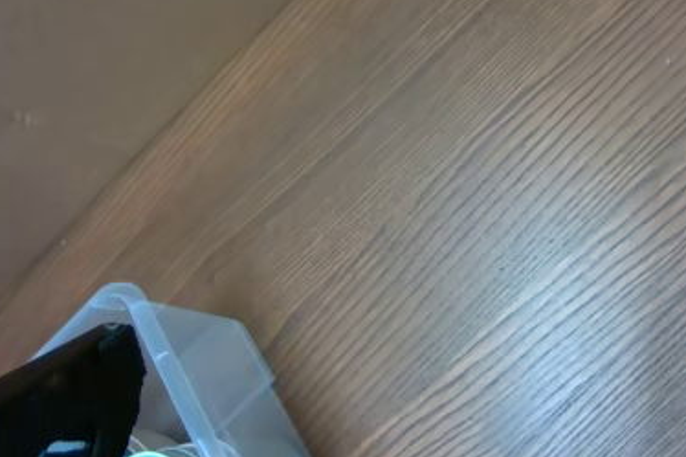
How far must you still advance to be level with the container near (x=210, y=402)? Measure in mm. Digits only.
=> 207
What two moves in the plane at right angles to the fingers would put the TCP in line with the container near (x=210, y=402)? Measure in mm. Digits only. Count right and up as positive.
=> -135, -244
